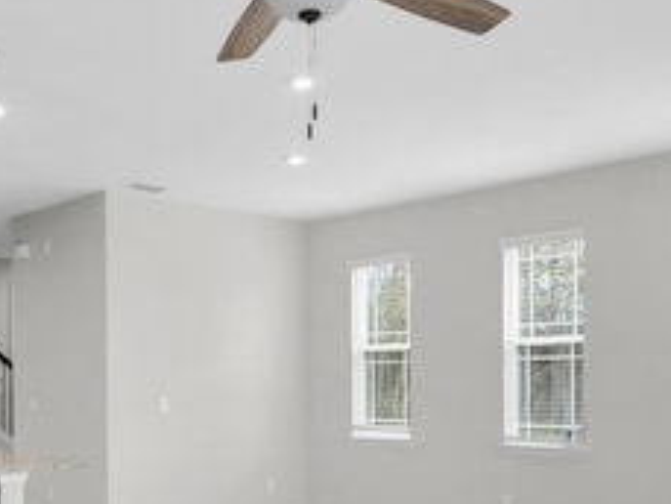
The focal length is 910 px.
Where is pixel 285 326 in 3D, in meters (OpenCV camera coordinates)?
(-0.48, 0.72, 8.42)

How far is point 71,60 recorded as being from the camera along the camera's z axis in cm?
431

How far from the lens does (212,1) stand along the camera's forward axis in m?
3.71

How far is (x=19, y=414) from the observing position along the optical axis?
774cm

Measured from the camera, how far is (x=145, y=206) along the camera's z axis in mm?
7341

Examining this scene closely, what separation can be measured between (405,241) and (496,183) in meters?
1.04

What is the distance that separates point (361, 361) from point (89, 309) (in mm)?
2508

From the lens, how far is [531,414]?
6.92m

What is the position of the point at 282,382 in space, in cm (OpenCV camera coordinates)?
(-50, 123, 830)

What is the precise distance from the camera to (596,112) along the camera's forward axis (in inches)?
212

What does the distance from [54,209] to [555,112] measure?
14.1 ft

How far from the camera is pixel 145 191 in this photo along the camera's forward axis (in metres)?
7.23

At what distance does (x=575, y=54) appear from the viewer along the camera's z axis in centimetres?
445

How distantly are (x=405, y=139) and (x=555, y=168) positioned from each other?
1.44 meters

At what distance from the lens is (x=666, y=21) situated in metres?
4.11

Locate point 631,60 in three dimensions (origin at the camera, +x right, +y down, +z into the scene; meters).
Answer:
(1.36, -0.86, 4.56)

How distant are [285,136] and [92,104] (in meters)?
1.25

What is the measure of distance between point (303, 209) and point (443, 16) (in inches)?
199
